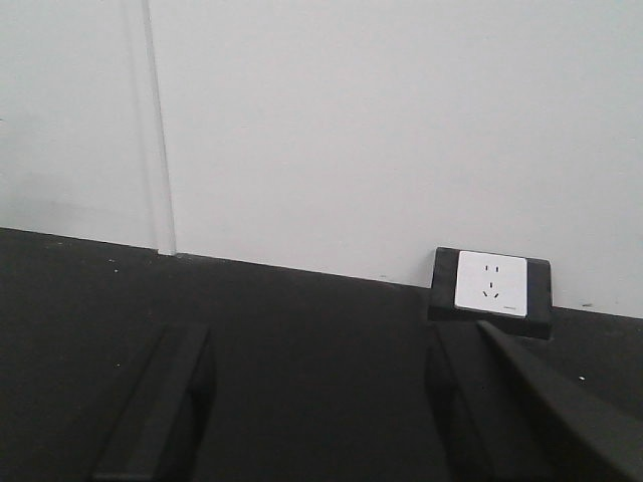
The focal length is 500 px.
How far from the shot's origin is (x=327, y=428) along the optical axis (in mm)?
485

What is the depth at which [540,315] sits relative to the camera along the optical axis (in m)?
0.619

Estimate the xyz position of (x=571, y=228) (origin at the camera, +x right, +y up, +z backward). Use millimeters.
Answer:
(325, -3, -654)

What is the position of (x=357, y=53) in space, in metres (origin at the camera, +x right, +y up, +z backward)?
(0.044, 0.224, -0.646)

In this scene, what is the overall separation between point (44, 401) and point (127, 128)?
42.8cm

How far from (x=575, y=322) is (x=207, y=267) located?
21.21 inches

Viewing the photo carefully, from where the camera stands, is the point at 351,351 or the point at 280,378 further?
the point at 351,351

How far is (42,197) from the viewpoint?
88.0cm

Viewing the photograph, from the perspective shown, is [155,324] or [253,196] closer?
[155,324]

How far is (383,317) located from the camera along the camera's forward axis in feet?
2.184

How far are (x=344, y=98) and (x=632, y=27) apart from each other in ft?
1.116

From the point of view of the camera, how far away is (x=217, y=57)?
2.291ft

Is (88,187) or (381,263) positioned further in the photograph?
(88,187)

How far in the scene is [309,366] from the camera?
57.0 cm

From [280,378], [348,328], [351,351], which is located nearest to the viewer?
[280,378]

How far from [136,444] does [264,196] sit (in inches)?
27.14

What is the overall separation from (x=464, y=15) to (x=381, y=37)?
0.335ft

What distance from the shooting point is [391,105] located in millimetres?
658

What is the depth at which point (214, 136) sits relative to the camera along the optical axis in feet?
2.444

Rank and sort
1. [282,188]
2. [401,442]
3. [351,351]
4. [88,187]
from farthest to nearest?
[88,187] > [282,188] > [351,351] > [401,442]

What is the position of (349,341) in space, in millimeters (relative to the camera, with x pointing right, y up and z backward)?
(33, -144, -614)

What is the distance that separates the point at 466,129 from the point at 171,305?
0.462m

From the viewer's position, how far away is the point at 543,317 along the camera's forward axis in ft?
2.027
